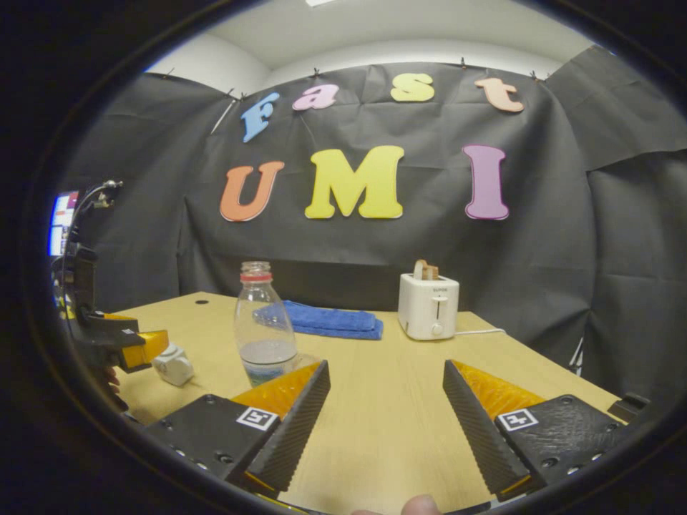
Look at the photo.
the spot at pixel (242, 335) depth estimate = 21.0 cm.
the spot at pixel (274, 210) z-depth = 92.3 cm.
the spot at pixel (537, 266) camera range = 61.9 cm.
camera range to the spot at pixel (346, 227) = 83.7 cm.
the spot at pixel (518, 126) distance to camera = 63.5 cm.
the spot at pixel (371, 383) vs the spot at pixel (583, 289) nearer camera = The spot at pixel (371, 383).
